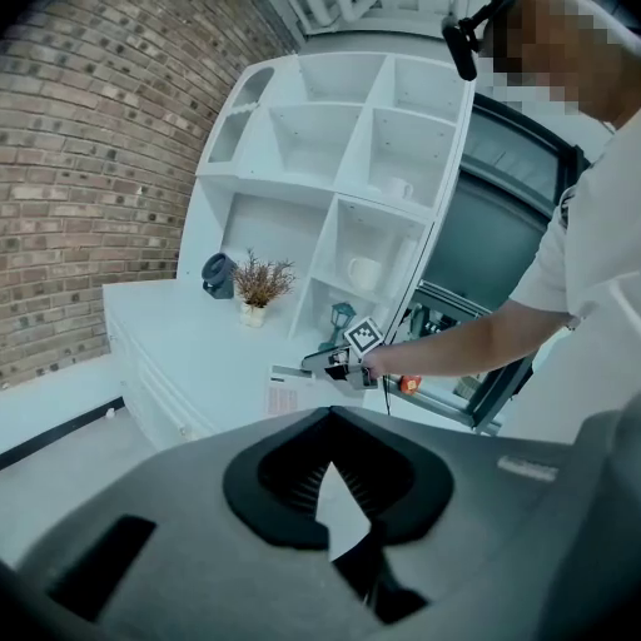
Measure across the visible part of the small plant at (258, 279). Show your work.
Real span ≈ 21.6 cm
Endpoints: (233, 272), (290, 289)
Apparent span = √((290 - 233)² + (289 - 272)²) = 59 px
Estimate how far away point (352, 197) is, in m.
0.487
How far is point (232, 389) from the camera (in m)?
0.384
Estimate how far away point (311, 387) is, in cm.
44.9
